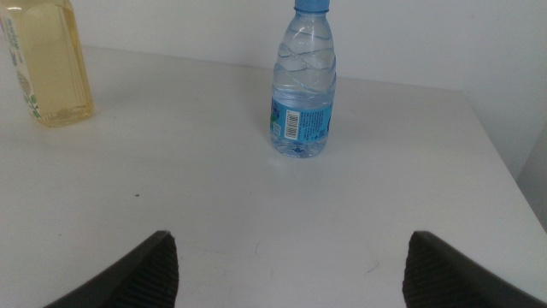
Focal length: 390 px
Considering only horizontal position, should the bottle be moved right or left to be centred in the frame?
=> right
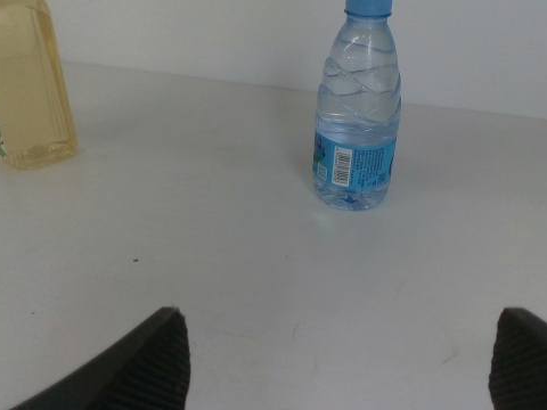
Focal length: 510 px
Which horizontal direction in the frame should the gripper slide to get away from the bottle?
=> right
